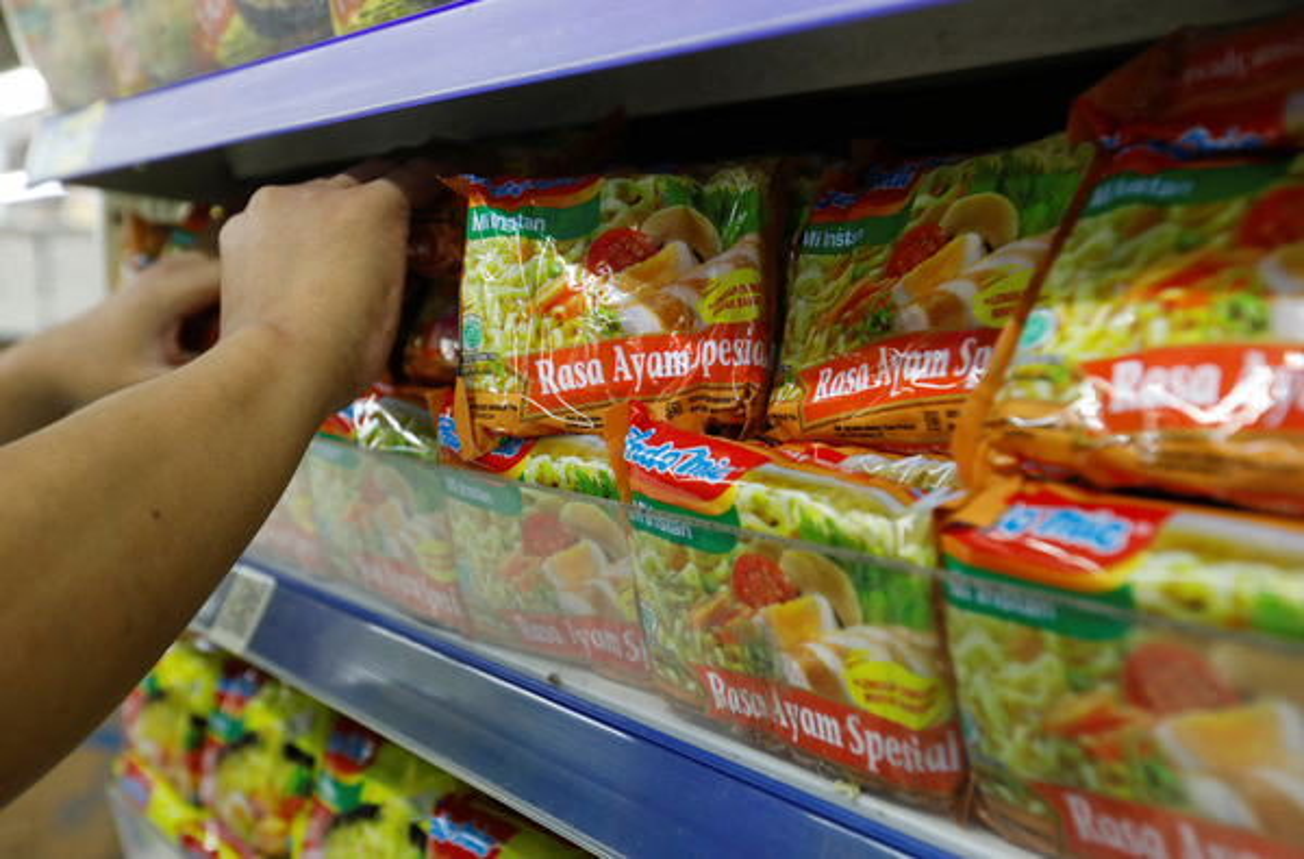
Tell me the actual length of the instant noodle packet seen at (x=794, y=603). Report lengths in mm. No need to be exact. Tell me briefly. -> The object referred to as the instant noodle packet seen at (x=794, y=603) is roughly 140mm long.
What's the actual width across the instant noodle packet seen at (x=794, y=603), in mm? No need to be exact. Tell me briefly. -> The real-world width of the instant noodle packet seen at (x=794, y=603) is close to 83mm.
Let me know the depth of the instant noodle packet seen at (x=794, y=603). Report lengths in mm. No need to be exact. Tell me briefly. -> The instant noodle packet seen at (x=794, y=603) appears at a camera distance of 299mm.
